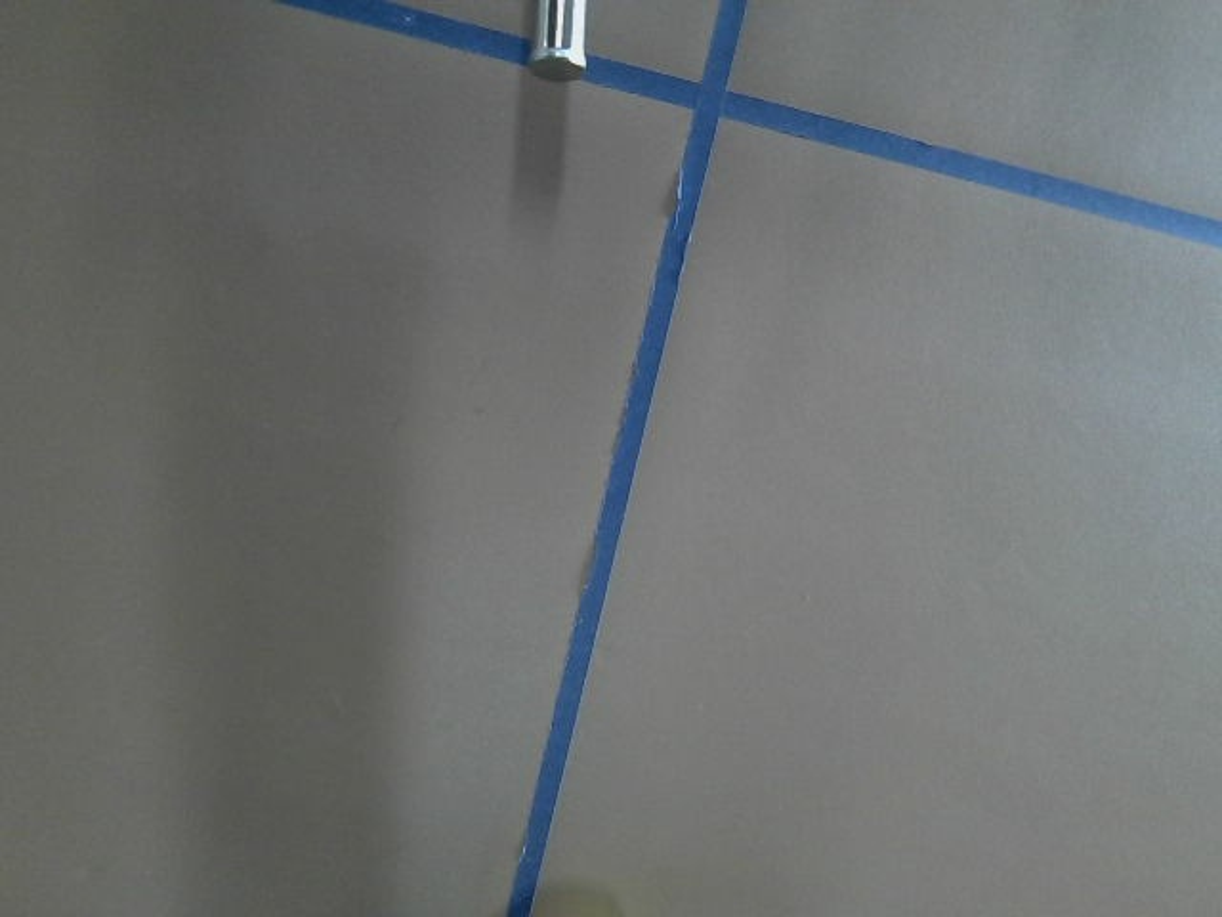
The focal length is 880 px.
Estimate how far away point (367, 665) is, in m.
0.363
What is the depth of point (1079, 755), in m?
0.395
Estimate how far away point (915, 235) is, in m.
0.357
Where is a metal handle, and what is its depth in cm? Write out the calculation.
Position in the image: (558, 58)
Opposite edges: (535, 40), (583, 40)
Size in pixels = 583 − 535 = 48 px
True size ≈ 1.5 cm
Depth = focal length × true size ÷ size in pixels = 880 × 1.5 ÷ 48 = 27.5 cm
